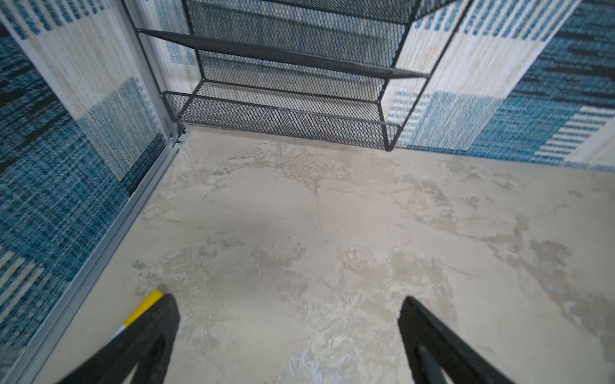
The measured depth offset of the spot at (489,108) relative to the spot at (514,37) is 75 mm.
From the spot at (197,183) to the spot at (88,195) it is 142 mm.
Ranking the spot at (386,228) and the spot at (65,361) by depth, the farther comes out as the spot at (386,228).
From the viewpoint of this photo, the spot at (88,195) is 305 mm away.
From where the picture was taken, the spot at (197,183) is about 351 mm away.
